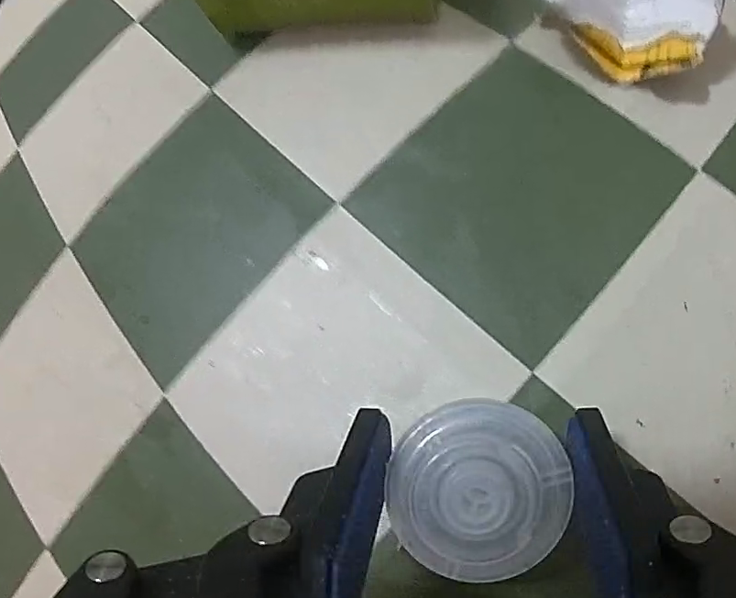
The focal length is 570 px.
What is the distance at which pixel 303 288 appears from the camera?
15.7cm

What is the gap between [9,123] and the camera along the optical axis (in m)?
0.22

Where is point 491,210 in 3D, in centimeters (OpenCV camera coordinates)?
(3.3, -2.4, 14.9)

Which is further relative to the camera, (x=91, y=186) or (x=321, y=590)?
(x=91, y=186)

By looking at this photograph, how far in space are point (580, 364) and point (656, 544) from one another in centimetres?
6.7

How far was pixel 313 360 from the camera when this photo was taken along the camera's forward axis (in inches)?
5.92

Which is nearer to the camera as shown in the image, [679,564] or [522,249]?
[679,564]

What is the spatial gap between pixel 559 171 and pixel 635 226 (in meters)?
0.03

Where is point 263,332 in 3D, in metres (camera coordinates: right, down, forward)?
(-0.030, 0.009, 0.156)

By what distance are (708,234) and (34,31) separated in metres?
0.32

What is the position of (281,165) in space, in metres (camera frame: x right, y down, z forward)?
(-0.028, -0.041, 0.170)

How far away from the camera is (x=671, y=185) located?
13.8 cm

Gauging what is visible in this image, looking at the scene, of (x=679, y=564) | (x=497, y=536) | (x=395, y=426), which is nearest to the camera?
(x=679, y=564)

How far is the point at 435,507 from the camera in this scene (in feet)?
0.35

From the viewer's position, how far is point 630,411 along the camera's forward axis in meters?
0.13

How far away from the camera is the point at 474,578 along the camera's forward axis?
0.10 metres

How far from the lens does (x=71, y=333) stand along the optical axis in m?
0.17

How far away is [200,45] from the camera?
0.644 feet

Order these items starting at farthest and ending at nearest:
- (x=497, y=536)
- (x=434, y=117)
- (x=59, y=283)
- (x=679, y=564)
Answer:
(x=59, y=283) → (x=434, y=117) → (x=497, y=536) → (x=679, y=564)

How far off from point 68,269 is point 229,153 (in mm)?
73

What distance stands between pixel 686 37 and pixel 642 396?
0.11 m

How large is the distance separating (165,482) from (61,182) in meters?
0.12

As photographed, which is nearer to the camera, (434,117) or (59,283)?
(434,117)
